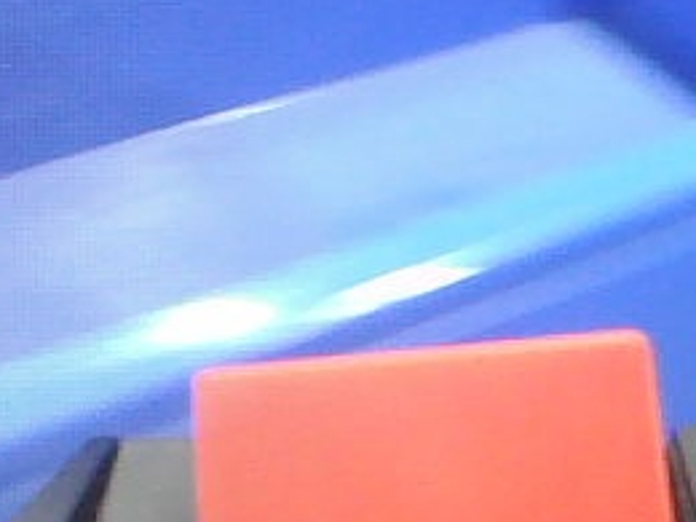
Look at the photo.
camera proximity the spot at x=526, y=515 vs the large bright-blue plastic bin at pixel x=509, y=234: The spot at x=526, y=515.
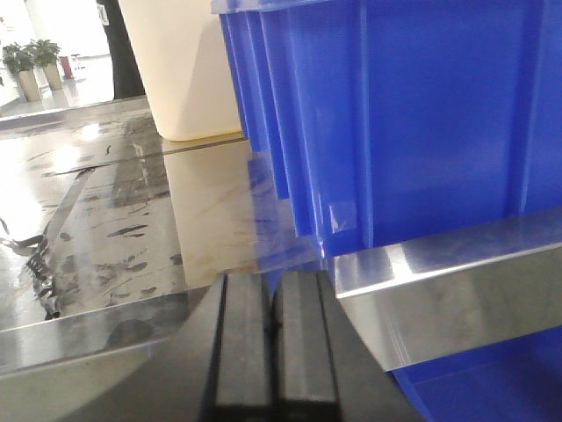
camera proximity the spot at x=456, y=229 vs the spot at x=357, y=28: The spot at x=357, y=28.
